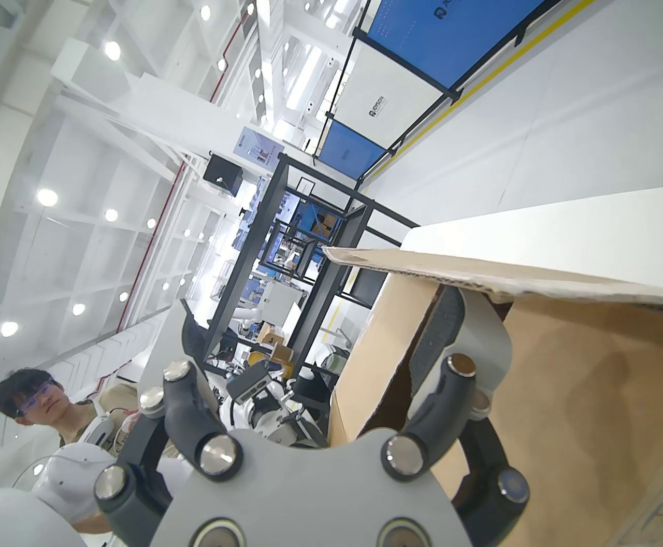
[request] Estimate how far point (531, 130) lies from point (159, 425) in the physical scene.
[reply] approximately 1.93 m
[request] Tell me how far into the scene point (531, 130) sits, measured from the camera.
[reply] approximately 1.29 m
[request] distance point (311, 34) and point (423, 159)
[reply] approximately 3.38 m
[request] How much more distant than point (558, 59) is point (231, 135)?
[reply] approximately 2.36 m
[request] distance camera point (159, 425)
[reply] approximately 0.07 m
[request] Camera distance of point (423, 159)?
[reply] approximately 2.53 m
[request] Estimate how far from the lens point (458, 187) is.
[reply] approximately 1.76 m
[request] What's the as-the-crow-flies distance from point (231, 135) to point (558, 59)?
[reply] approximately 3.69 m
